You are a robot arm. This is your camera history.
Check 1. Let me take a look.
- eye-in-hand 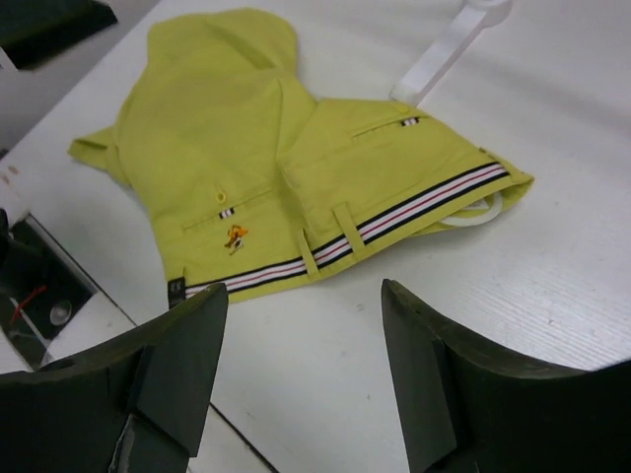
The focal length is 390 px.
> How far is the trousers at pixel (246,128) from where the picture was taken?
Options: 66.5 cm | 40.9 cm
40.9 cm
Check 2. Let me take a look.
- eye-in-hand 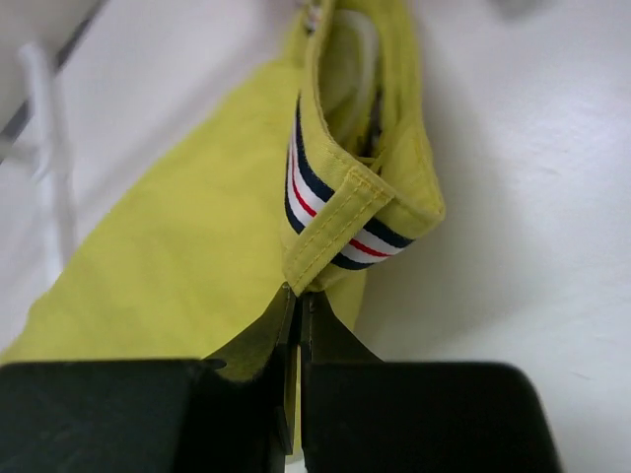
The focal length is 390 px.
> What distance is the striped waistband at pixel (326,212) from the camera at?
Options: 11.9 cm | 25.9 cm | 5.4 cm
11.9 cm
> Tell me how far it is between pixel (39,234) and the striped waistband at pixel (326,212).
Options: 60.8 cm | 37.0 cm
60.8 cm
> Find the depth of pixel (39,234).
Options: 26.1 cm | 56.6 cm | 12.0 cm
56.6 cm
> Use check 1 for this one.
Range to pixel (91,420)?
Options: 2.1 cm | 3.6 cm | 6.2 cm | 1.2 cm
6.2 cm
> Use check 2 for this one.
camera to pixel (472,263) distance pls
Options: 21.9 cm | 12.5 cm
21.9 cm
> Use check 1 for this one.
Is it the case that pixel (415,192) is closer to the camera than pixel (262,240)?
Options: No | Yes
Yes
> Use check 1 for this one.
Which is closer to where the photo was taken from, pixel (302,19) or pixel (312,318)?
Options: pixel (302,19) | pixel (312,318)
pixel (312,318)
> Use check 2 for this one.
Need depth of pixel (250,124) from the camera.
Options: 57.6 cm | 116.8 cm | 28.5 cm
28.5 cm
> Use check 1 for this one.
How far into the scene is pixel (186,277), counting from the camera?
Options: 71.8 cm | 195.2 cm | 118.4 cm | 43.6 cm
43.6 cm
